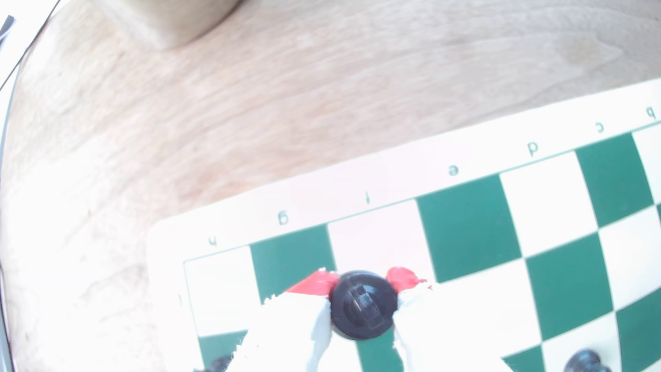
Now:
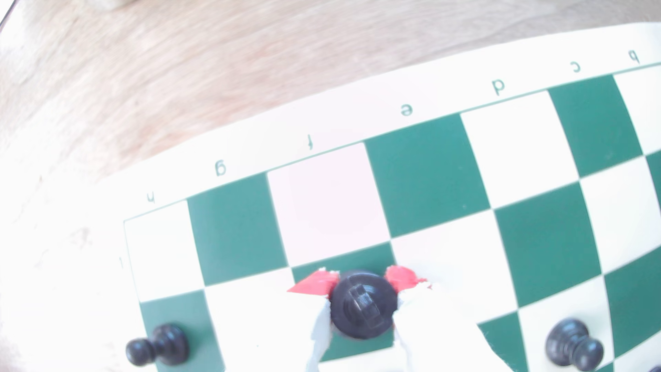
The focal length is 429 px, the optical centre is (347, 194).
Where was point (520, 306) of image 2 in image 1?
[543, 340]
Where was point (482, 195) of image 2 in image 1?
[516, 246]
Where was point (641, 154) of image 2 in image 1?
[653, 204]
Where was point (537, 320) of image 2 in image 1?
[558, 352]
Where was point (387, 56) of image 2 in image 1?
[435, 119]
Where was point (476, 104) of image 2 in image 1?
[513, 165]
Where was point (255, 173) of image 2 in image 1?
[317, 224]
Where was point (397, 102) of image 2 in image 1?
[445, 163]
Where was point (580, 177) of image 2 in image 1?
[599, 227]
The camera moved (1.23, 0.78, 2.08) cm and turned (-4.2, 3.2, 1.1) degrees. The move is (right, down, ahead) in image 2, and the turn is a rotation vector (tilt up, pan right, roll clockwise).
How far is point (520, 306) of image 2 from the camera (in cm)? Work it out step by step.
In image 1: (543, 340)
Lens distortion: too large to triangulate
Depth by eye ≈ 13.5 cm
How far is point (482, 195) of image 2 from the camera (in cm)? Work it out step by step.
In image 1: (516, 246)
Lens distortion: too large to triangulate
Depth by eye ≈ 14.4 cm
